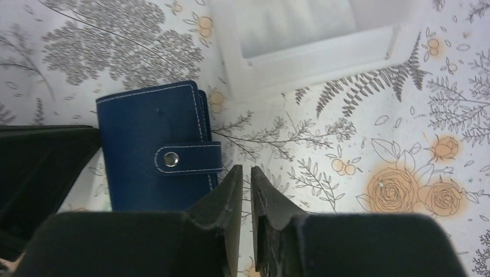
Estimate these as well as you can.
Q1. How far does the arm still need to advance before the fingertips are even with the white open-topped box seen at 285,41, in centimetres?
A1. approx. 10 centimetres

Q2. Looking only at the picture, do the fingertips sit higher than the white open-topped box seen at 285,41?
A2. no

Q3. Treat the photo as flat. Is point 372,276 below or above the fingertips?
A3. below

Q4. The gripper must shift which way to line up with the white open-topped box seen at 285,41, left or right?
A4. right

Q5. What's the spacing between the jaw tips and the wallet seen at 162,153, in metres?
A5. approx. 0.06 metres

